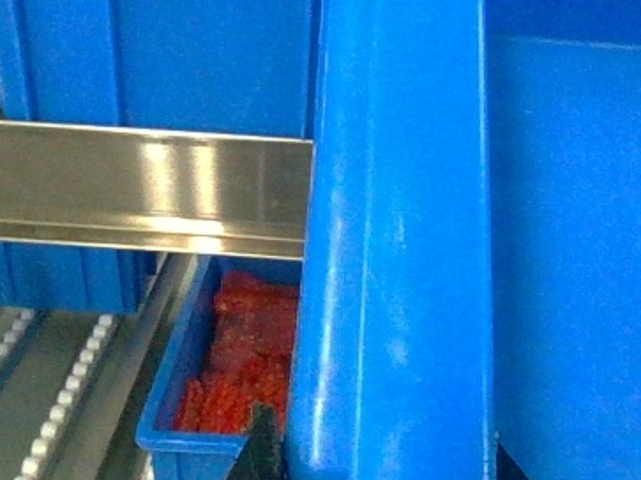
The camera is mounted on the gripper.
what depth is the spot at pixel [188, 348] at
(Unit: cm) A rough figure will do. Answer: 98 cm
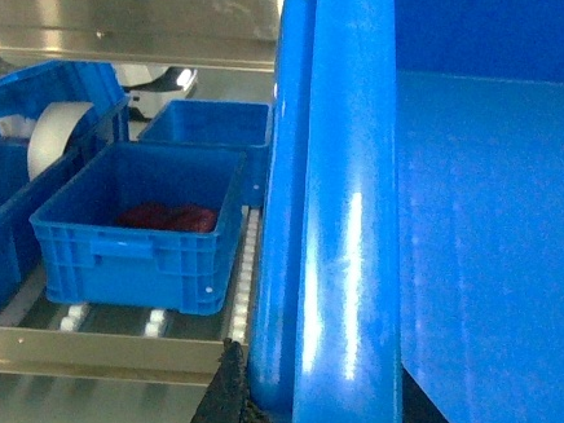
what depth is the white roll near [52, 137] at
(Unit: cm) A rough figure will do. Answer: 117 cm
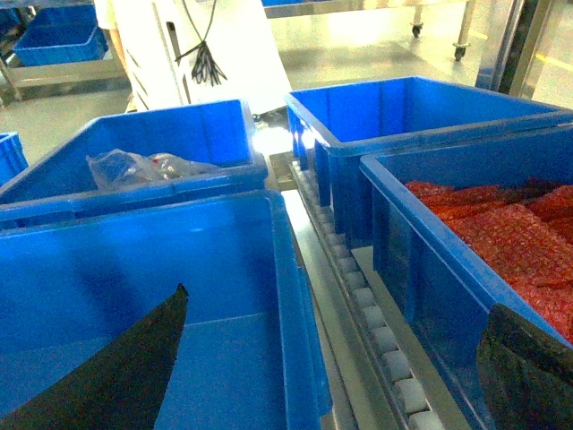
what depth is the spot at pixel [518, 378] at
(Unit: cm) A rough figure will do. Answer: 8 cm
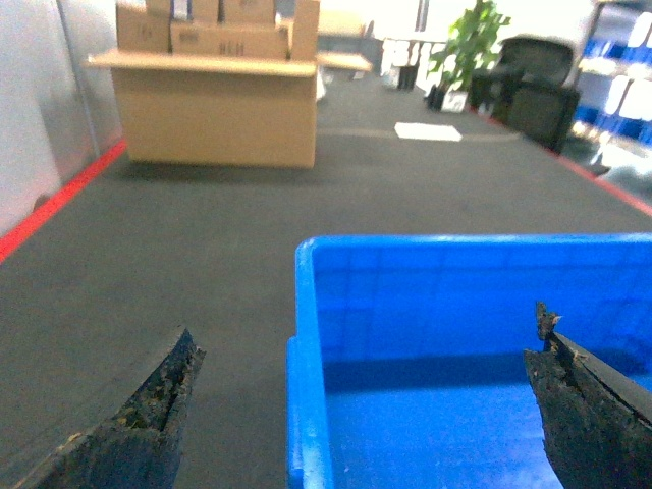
what depth is the spot at pixel [360, 205] at
(Unit: cm) A rough figure will do. Answer: 90 cm
